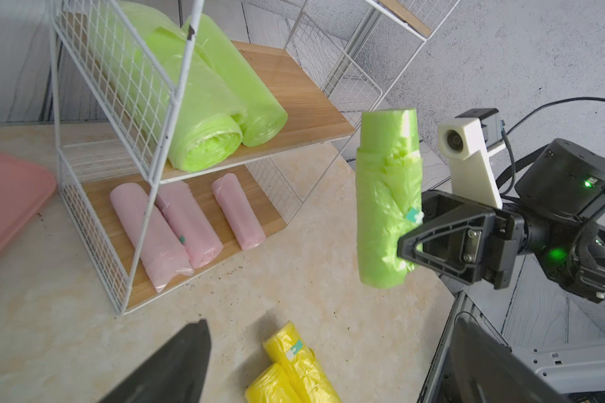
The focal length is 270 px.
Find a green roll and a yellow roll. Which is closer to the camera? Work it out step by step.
Green roll: pixel (389, 161), depth ≈ 18.6 cm
Yellow roll: pixel (288, 352), depth ≈ 36.3 cm
Compare the depths: 18.6 < 36.3
Closer to the camera: green roll
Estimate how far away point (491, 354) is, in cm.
7.4
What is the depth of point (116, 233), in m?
0.362
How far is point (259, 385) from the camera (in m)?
0.328
